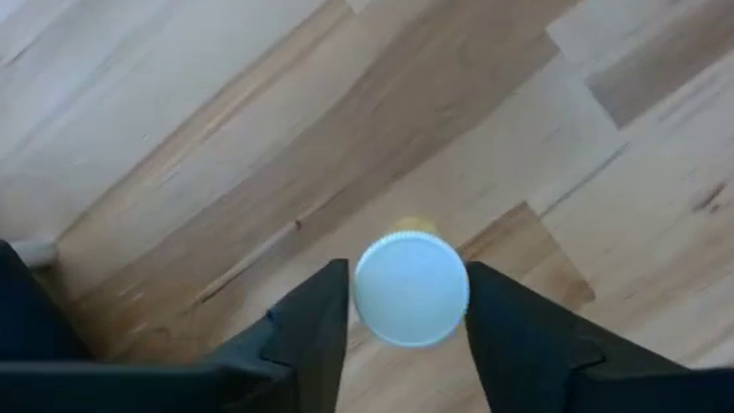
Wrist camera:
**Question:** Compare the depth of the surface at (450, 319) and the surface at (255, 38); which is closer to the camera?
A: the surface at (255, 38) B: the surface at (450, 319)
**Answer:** B

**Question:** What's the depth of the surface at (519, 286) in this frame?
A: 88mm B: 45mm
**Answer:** A

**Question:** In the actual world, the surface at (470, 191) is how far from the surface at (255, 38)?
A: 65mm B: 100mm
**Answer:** B

